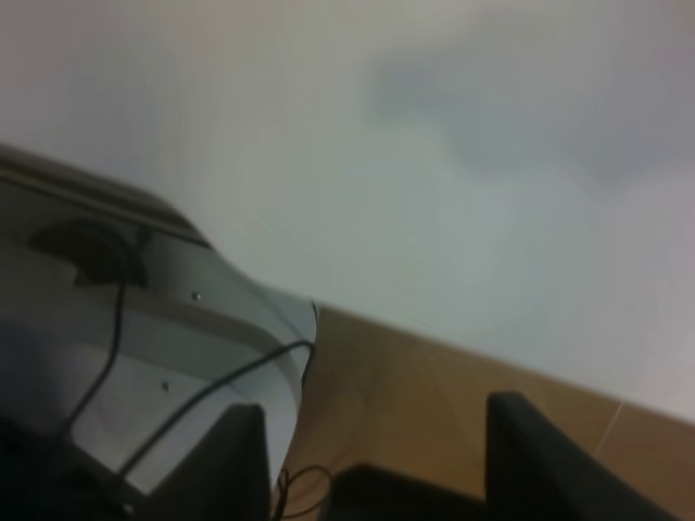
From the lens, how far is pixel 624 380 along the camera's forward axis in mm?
321

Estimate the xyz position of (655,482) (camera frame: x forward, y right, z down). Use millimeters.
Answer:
(1245, 584, 411)

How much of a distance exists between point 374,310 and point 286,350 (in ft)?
1.03

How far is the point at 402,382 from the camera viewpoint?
1.27 metres

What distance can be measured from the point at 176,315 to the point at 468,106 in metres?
0.40

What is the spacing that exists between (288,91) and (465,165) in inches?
3.38

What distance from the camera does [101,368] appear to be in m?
0.55

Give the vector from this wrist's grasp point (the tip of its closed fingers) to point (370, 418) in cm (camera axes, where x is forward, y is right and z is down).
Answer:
(118.3, 4.6, 27.5)

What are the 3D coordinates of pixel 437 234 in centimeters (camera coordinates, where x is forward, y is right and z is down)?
(30.5, 4.3, -1.4)

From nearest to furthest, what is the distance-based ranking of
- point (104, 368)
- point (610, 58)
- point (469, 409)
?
point (610, 58) < point (104, 368) < point (469, 409)

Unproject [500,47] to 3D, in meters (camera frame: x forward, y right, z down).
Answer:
(0.281, 0.066, -0.093)

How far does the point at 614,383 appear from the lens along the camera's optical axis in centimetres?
32.2

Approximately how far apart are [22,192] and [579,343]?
64.6 centimetres

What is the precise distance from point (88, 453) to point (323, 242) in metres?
0.37

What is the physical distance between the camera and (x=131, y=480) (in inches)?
22.73

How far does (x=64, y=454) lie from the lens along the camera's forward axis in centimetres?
55.6

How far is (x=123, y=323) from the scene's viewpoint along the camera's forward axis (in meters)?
0.57

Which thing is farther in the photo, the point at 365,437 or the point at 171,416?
the point at 365,437

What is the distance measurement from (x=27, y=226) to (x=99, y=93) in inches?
20.37

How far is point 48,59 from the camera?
293 mm

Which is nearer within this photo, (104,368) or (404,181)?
(404,181)

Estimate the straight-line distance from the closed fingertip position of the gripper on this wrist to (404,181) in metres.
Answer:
0.19

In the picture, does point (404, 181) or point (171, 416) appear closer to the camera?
point (404, 181)

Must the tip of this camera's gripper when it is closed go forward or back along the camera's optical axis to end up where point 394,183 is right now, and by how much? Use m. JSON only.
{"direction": "forward", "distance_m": 0.180}

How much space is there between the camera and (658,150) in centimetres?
28.9

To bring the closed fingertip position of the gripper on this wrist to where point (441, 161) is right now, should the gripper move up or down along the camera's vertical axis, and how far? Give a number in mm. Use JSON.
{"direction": "up", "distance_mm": 77}

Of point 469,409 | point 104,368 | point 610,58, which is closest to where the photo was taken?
point 610,58
